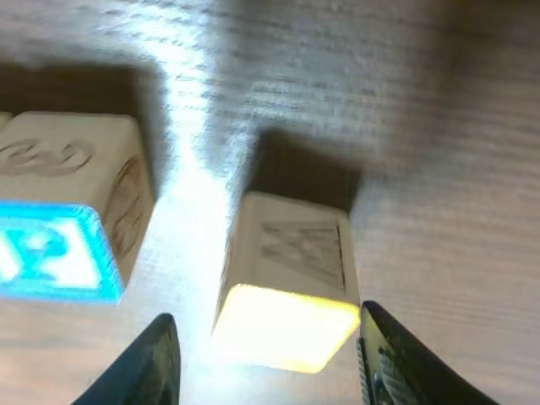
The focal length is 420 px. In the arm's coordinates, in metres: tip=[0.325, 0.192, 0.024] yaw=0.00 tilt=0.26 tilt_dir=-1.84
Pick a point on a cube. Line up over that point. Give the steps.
Cube: pixel (288, 300)
Spot straight below the gripper: (257, 329)
Offset right in the image ≈ 0.006 m
Offset up in the image ≈ 0.012 m
Image right, in the arm's axes = (cos(yaw), sin(yaw)) = (cos(0.00), sin(0.00)) = (1.000, 0.000)
Image up, in the arm's axes = (-sin(yaw), cos(yaw)) = (0.000, 1.000)
Move = offset right × image right + offset up × image up = 0.006 × (1.000, 0.000) + 0.012 × (0.000, 1.000) = (0.006, 0.012) m
Goal = tip + move = (0.325, 0.192) + (0.006, 0.012) = (0.331, 0.204) m
Length of the move = √(0.006² + 0.012²) = 0.013 m
Lined up before the move (within 0.02 m)? 0.013 < 0.02, so yes
